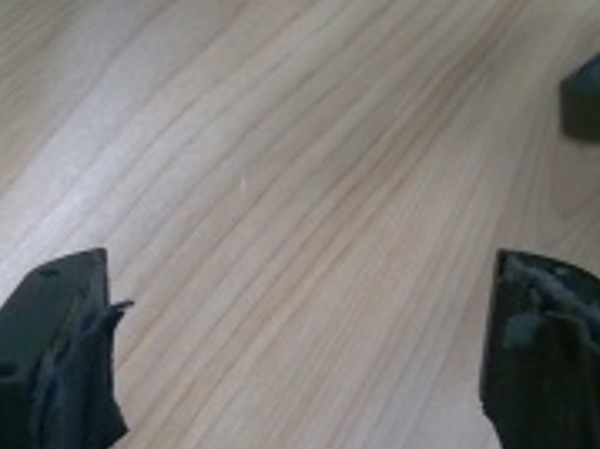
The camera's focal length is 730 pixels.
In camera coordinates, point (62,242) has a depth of 6.1 in.
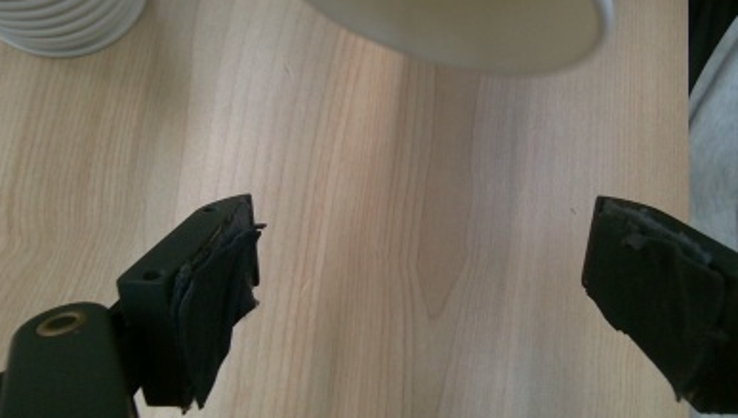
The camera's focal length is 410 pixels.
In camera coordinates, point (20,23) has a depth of 6.3 in.
